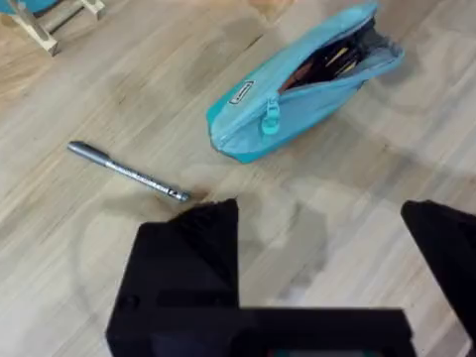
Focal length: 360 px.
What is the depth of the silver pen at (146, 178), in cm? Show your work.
Actual span: about 14.3 cm
Edge pixels: (69, 142), (189, 199)
Span in pixels = sqrt((189 - 69)^2 + (199 - 142)^2) = 133 px
Distance from the camera = focal length * actual span / span in pixels = 360 * 14.3 / 133 = 38.7 cm
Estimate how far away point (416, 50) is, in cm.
47.9
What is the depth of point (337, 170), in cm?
44.1
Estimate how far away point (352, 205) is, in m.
0.438
